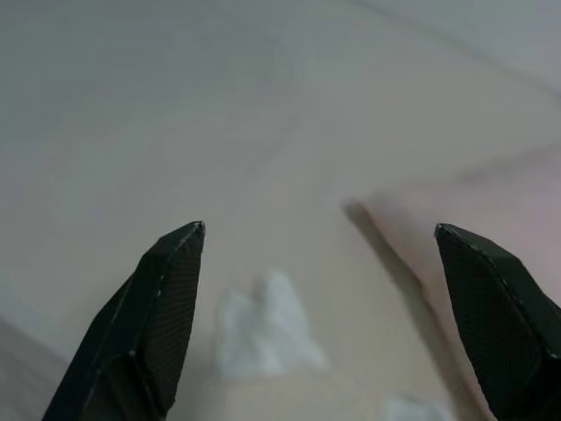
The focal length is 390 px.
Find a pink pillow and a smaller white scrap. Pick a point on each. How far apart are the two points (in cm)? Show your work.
Pink pillow: at (531, 203), depth ≈ 31.5 cm
Smaller white scrap: at (265, 338), depth ≈ 31.5 cm
Difference in the image plane ≈ 24.0 cm
Depth difference = 31.5 - 31.5 = 0.0 cm
Straight-line distance = √(difference in the image plane² + depth difference²) = √(24.0² + 0.0²) = 24.0 cm
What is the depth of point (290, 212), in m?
0.418
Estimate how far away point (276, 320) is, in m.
0.324
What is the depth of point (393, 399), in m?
0.303
